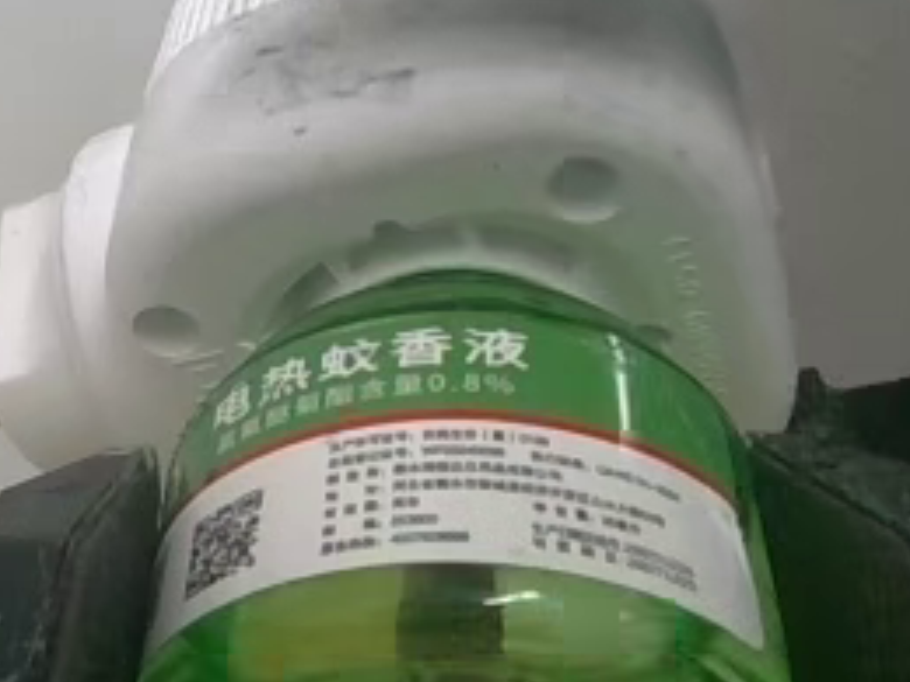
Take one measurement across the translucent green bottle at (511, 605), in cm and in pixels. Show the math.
True size: about 3.5 cm
Edge pixels: (155, 605), (771, 605)
Apparent size = 771 - 155 = 616 px
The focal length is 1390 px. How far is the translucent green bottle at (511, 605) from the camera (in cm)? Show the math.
Distance from the camera = focal length * true size / apparent size = 1390 * 3.5 / 616 = 7.9 cm
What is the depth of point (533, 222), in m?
0.092
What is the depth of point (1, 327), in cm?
11.0
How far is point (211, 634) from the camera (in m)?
0.075
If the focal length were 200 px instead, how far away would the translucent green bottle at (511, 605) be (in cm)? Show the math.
Distance from the camera = focal length * true size / apparent size = 200 * 3.5 / 616 = 1.1 cm
